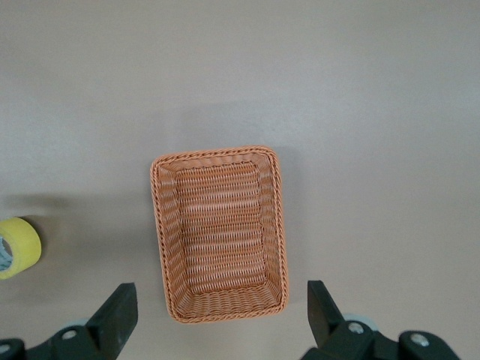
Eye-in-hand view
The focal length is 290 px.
Tell me the actual length of the basket near 219,233.
338 millimeters.
Planning a pinch grasp: is the basket near 219,233 narrower than the 200 millimeters finger gap?
No.
Distance of the tape near 19,248 from the lens?
546 millimeters.
